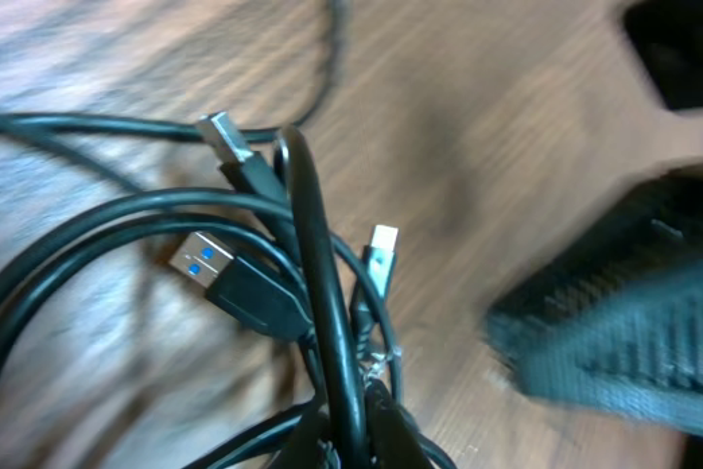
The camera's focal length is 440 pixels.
What's the minimum gripper opening that fits around the silver connector seen at (201, 258)?
1.3cm
How far is the silver connector seen at (201, 258) from me, looking through this camera?
12.2cm
